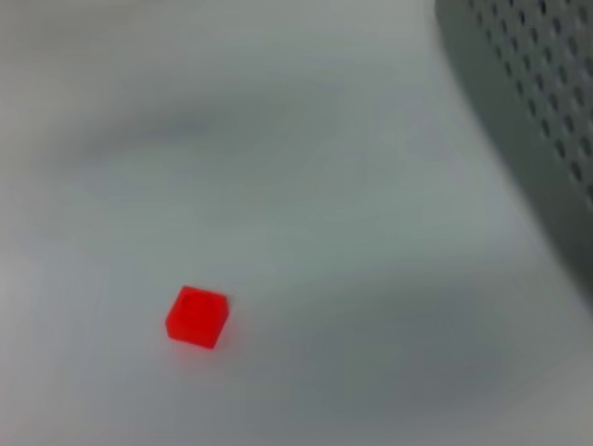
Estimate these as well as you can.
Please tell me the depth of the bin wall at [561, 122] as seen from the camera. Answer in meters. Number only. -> 0.232
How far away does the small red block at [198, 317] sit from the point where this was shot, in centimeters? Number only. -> 23.2
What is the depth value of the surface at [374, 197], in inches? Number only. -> 10.9
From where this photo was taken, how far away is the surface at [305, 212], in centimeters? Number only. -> 27.3
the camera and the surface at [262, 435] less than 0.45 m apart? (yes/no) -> Yes
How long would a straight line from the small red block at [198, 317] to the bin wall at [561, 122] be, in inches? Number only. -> 5.0
